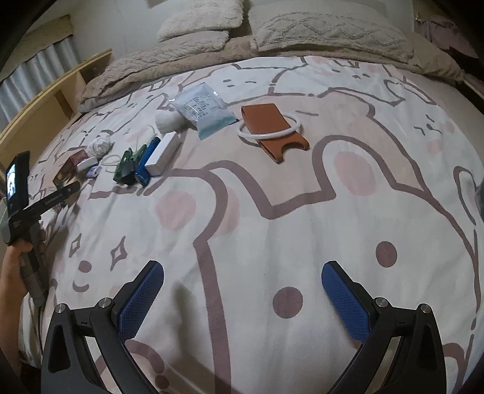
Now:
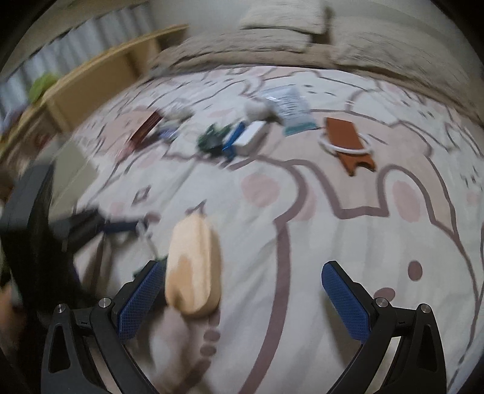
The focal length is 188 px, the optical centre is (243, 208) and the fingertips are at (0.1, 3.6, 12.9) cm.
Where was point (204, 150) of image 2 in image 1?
[121, 180]
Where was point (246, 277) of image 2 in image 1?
[173, 317]
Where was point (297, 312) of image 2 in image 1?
[240, 344]
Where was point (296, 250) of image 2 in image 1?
[221, 272]
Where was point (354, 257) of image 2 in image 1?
[299, 261]
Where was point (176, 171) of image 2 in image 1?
[100, 210]
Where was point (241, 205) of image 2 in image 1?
[158, 233]
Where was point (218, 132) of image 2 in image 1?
[134, 156]
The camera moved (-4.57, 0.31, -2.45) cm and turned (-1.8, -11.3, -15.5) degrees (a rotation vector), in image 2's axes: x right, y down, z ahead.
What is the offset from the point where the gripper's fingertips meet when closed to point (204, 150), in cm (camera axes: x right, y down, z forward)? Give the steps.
Same point in image 1: (121, 180)
Lens distortion: too large to triangulate
Depth ≈ 26.1 cm
Right of the camera ≈ -5.8 cm
Down from the camera ≈ -8.5 cm
From the fingertips = (right, down, depth) − fingertips = (-5.8, -8.5, 26.1) − (0.1, 3.6, 12.9) = (-5.9, -12.1, 13.2) cm
Between the fingers? no
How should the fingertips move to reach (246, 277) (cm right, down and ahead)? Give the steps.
Same point in image 1: (173, 317)
Lens distortion: too large to triangulate
Depth ≈ 14.7 cm
Right of the camera ≈ 0.2 cm
Down from the camera ≈ 5.6 cm
From the fingertips = (right, down, depth) − fingertips = (0.2, 5.6, 14.7) − (0.1, 3.6, 12.9) = (0.1, 2.0, 1.8) cm
Between the fingers? no
